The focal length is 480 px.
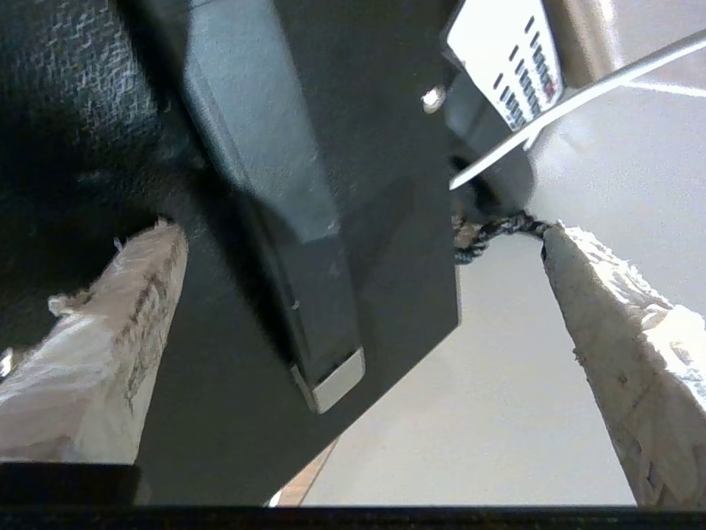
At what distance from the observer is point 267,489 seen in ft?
0.66

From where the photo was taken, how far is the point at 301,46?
118 mm

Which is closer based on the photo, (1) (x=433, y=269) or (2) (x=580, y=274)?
(2) (x=580, y=274)

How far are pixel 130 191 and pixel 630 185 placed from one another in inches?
16.75

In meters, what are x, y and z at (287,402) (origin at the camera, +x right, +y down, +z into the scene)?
(-0.026, 0.054, 0.185)

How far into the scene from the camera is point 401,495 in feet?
1.49

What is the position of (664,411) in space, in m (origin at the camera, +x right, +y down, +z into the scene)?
(0.052, 0.024, 0.081)

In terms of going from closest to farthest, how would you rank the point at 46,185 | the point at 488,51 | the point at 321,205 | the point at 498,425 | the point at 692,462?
the point at 692,462 → the point at 46,185 → the point at 321,205 → the point at 488,51 → the point at 498,425

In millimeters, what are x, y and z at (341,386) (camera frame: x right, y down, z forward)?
(-5, 50, 195)

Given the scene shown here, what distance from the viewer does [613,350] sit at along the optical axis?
0.10 metres

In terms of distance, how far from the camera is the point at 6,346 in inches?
4.31

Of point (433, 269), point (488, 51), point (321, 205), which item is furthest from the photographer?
point (488, 51)

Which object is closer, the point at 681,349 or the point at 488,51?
the point at 681,349

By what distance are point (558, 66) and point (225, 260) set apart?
361 mm

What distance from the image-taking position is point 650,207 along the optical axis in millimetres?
404

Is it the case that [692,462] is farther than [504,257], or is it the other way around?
[504,257]

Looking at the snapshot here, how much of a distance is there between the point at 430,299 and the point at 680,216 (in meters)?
0.29

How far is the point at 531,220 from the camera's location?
1.426 feet

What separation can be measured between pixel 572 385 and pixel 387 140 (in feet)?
1.08

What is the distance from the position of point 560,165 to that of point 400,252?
336 millimetres

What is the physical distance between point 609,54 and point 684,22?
0.175ft

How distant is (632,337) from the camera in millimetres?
90

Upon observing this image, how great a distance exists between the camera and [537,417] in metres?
0.41
